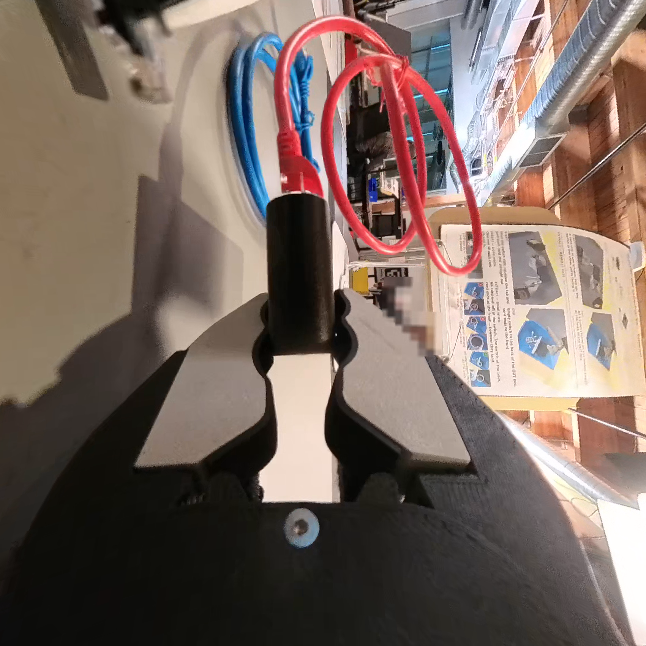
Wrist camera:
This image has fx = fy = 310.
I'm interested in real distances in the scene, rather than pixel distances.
how far apart the spot at column 149, row 18 and the spot at column 398, row 381
No need to be exact. Reply in plain English.
Straight-line distance, the spot at column 149, row 18 to the spot at column 398, row 381: 12 cm.

What distance is the spot at column 171, row 472 from the camera at? No need to be exact. Answer in a sentence.
Measured from the camera, the spot at column 171, row 472 is 6 cm away.

Estimate the distance between the camera and the spot at column 149, row 18. No need to be exact. Answer in a sentence.
The depth of the spot at column 149, row 18 is 8 cm.

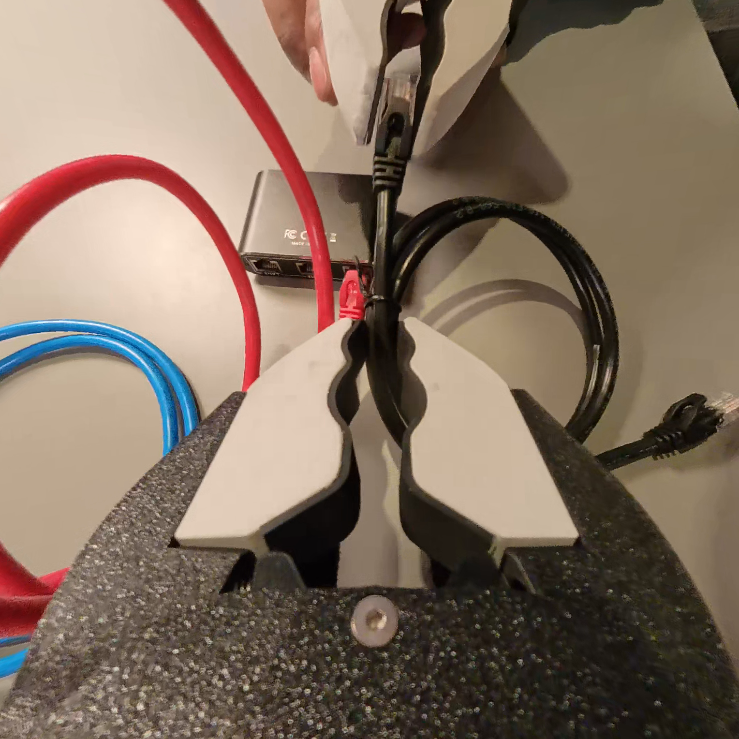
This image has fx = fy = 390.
how far apart the spot at column 308, row 450 and the spot at column 41, row 270
No need to be exact. Reply in plain English.
Straight-line distance, the spot at column 308, row 450 to the spot at column 41, row 270: 23 cm.

What distance is the spot at column 308, row 450 from the camera at? No need to be exact. Answer in a sentence.
Measured from the camera, the spot at column 308, row 450 is 8 cm away.

Estimate the distance between the camera and the spot at column 257, row 383. No need to be exact. Answer in a sentence.
The depth of the spot at column 257, row 383 is 10 cm.

